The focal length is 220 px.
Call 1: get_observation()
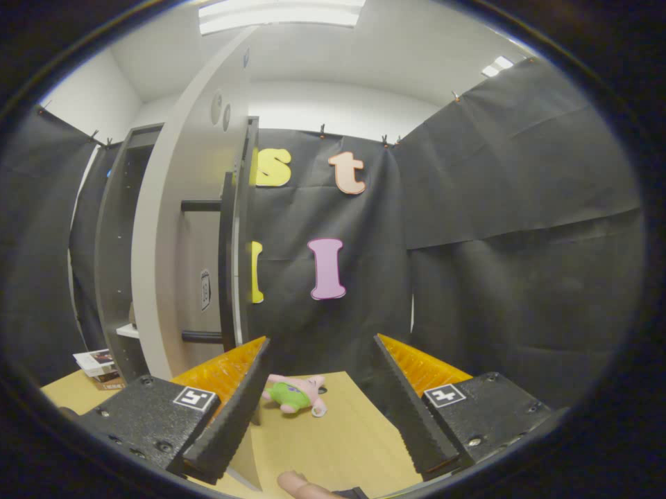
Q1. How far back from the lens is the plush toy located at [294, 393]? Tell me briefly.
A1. About 53.2cm from the camera.

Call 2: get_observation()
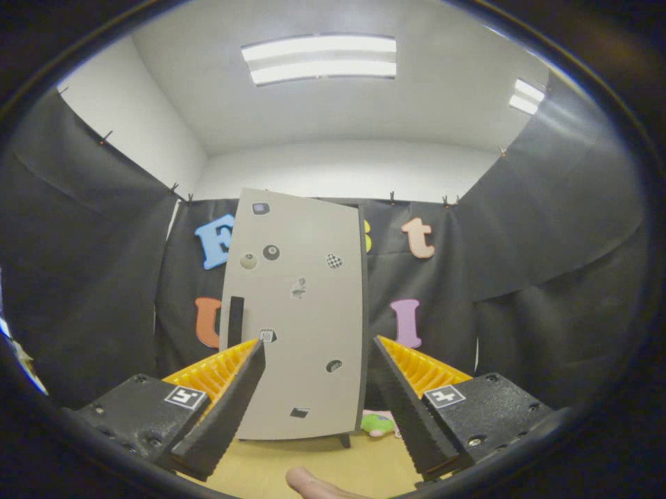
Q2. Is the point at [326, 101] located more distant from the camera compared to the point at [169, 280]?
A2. yes

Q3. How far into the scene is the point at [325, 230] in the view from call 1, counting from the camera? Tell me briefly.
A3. Roughly 106.6cm from the viewpoint.

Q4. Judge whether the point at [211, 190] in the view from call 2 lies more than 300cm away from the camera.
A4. no

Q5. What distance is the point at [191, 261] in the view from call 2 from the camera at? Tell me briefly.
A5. Looks like 104.9cm.

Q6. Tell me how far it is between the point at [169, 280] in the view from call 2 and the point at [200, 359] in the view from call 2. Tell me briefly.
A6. ~51.6cm

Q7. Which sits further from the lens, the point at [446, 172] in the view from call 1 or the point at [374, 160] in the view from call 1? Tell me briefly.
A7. It's the point at [374, 160] in the view from call 1.

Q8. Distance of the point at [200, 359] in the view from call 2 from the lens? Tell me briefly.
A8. I'd estimate 82.2cm.

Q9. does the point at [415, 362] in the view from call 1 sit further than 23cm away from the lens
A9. no

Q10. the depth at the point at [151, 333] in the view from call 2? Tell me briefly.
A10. Roughly 79.7cm.

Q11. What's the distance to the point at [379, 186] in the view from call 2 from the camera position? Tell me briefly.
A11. 181.5cm from the camera.

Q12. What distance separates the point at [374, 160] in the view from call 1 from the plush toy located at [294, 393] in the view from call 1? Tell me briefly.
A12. Around 129.1cm, point to point.

